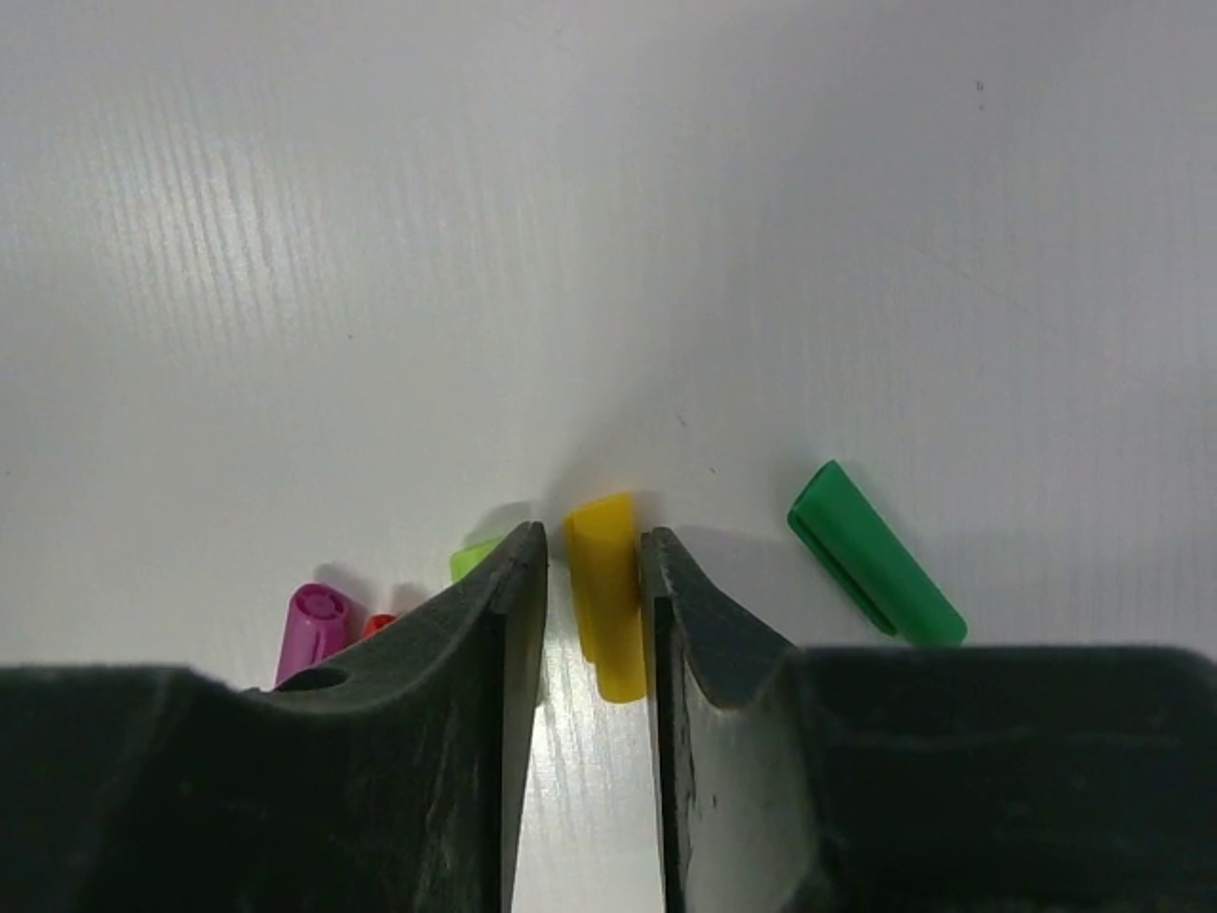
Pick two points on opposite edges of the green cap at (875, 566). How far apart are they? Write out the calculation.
Actual span ~ 1.3 cm
Edge pixels: (847, 591), (901, 546)
Apparent span = sqrt((901 - 847)**2 + (591 - 546)**2) = 70 px
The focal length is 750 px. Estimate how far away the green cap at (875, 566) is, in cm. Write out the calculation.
Depth = focal length * actual span / apparent span = 750 * 1.3 / 70 = 13.9 cm
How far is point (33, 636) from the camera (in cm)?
17.3
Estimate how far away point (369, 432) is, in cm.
15.5
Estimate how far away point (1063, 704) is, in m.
0.033
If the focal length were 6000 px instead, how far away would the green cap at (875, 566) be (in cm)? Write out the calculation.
Depth = focal length * actual span / apparent span = 6000 * 1.3 / 70 = 111.4 cm
